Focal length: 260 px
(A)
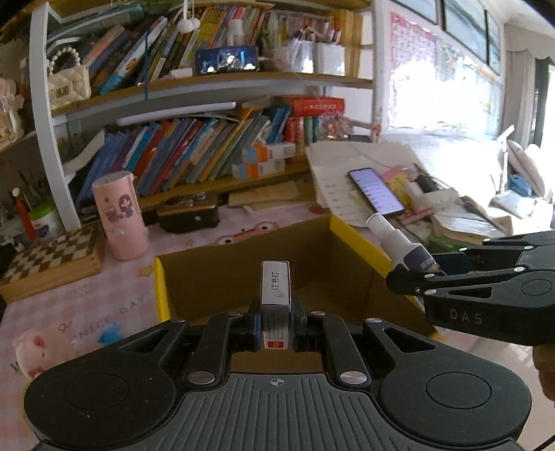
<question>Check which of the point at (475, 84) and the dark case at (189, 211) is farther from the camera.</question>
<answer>the point at (475, 84)</answer>
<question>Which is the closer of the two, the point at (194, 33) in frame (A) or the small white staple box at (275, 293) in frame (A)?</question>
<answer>the small white staple box at (275, 293) in frame (A)</answer>
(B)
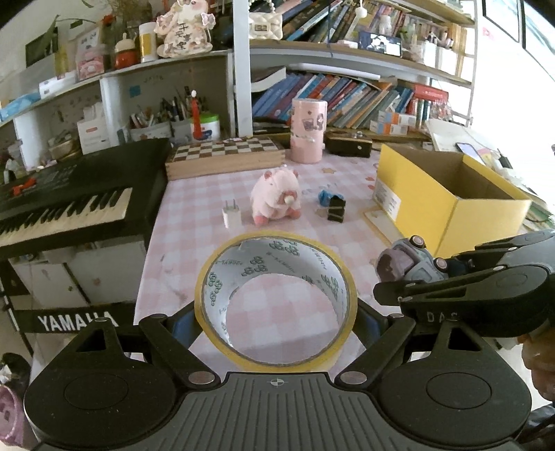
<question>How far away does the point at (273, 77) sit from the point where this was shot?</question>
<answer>25.5 inches</answer>
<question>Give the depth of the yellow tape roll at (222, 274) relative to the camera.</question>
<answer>5.9 inches</answer>
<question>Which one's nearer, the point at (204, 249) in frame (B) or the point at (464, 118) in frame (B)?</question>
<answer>the point at (204, 249) in frame (B)</answer>
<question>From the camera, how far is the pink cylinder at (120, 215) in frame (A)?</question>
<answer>16.2 inches</answer>
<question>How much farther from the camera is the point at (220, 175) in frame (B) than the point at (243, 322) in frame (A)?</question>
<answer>19.1 inches</answer>
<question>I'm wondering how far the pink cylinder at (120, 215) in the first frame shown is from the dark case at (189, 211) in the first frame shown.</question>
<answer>6.0 inches</answer>
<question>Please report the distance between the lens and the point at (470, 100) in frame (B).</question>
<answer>29.6 inches</answer>
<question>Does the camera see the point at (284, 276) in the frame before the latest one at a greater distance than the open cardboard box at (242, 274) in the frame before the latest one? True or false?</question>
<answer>false</answer>
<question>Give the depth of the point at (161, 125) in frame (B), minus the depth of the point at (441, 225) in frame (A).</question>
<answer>11.7 inches</answer>
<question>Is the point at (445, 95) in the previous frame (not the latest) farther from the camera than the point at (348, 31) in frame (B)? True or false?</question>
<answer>true</answer>
